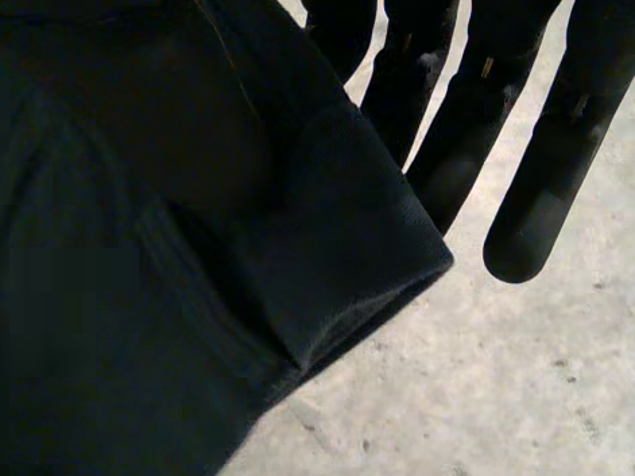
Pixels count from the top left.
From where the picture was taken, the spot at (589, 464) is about 58 centimeters away.
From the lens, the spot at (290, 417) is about 56 centimeters away.
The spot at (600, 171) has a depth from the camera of 78 centimeters.
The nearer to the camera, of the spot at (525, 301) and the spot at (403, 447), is the spot at (403, 447).
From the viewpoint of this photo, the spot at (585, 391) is 62 centimeters away.
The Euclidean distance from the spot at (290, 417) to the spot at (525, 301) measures 33 centimeters.
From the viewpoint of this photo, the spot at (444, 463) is 56 centimeters away.
